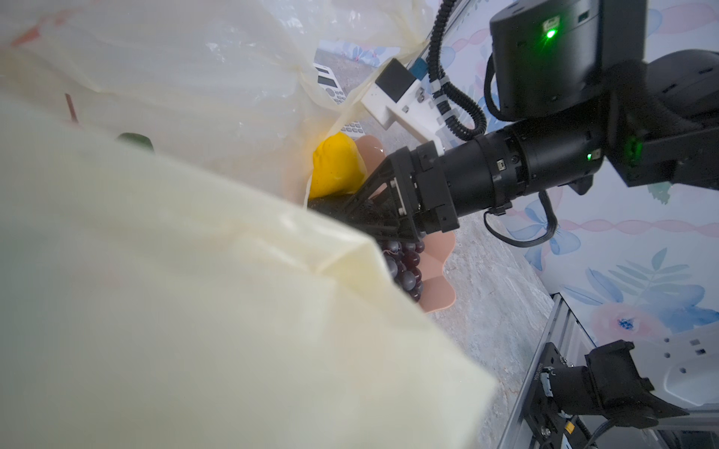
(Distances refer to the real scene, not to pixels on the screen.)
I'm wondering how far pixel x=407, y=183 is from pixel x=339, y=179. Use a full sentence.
Pixel x=339, y=179 and pixel x=407, y=183 are 71 millimeters apart.
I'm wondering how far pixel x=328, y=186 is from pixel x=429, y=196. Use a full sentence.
Pixel x=429, y=196 and pixel x=328, y=186 are 93 millimeters apart.
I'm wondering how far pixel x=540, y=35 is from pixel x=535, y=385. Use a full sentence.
Pixel x=535, y=385 and pixel x=540, y=35 are 484 millimeters apart.
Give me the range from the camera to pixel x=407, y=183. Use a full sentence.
Pixel x=407, y=183 appears at a camera distance of 191 millimeters.
